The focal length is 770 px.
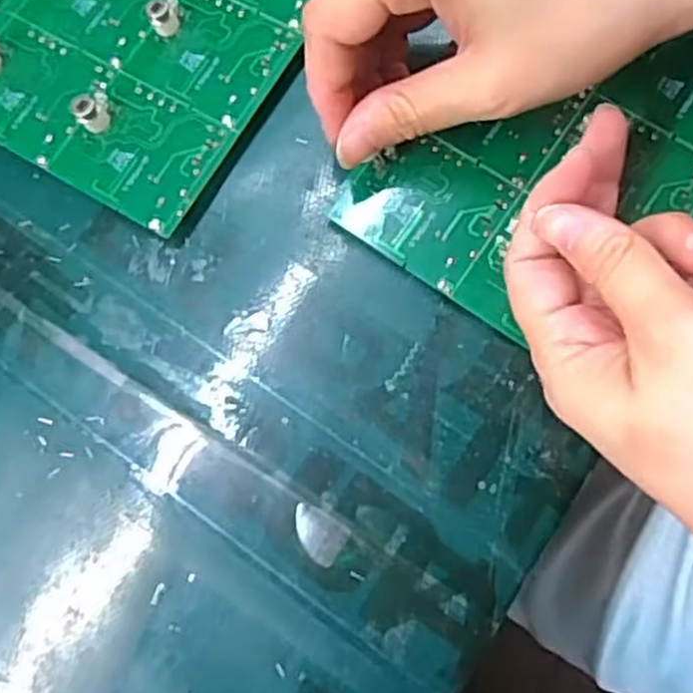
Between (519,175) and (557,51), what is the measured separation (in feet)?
0.183

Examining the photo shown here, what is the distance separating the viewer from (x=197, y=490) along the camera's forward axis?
0.855 feet

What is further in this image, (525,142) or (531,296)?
(525,142)

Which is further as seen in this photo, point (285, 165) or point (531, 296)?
point (285, 165)

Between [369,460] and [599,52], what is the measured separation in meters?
0.145

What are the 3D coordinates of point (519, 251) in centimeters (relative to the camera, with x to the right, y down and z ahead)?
(5.2, -2.9, 22.9)

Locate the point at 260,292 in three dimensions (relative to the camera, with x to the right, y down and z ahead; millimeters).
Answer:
(-29, -20, 272)

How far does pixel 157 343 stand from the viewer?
0.272m

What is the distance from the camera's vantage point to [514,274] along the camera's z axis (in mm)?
228

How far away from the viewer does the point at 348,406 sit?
260mm

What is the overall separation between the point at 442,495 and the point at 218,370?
85 millimetres

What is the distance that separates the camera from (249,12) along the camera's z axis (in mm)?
284

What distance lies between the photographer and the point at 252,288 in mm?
273

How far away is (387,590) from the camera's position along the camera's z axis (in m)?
0.248

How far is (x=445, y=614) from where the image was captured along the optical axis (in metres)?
0.245

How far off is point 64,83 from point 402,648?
0.228m

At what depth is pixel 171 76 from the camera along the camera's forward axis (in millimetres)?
283

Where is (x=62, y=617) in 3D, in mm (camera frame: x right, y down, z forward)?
(-87, 82, 258)

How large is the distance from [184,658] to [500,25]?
0.211m

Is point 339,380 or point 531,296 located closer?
point 531,296

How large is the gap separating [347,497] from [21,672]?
111 mm
